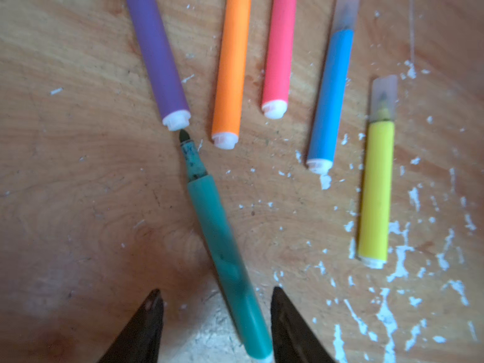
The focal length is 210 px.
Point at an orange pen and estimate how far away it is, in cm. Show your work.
Pixel: (235, 34)
Opposite edges: (218, 72), (244, 75)
Size in the image = sqrt((244 - 218)^2 + (75 - 72)^2) = 26 px
Real size: about 1.5 cm
Depth = focal length * real size / size in the image = 210 * 1.5 / 26 = 12.1 cm
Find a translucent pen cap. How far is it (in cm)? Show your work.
Pixel: (383, 100)
Opposite edges: (382, 120), (385, 76)
Size in the image = sqrt((385 - 382)^2 + (120 - 76)^2) = 44 px
Real size: about 3.4 cm
Depth = focal length * real size / size in the image = 210 * 3.4 / 44 = 16.2 cm
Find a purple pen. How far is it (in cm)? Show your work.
Pixel: (167, 87)
Opposite edges: (145, 67), (173, 58)
Size in the image = sqrt((173 - 145)^2 + (67 - 58)^2) = 29 px
Real size: about 1.5 cm
Depth = focal length * real size / size in the image = 210 * 1.5 / 29 = 10.9 cm
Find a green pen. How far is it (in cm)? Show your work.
Pixel: (233, 276)
Opposite edges: (210, 252), (236, 243)
Size in the image = sqrt((236 - 210)^2 + (252 - 243)^2) = 28 px
Real size: about 1.5 cm
Depth = focal length * real size / size in the image = 210 * 1.5 / 28 = 11.2 cm
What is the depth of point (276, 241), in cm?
13.3
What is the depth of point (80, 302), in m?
0.098
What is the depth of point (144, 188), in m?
0.111
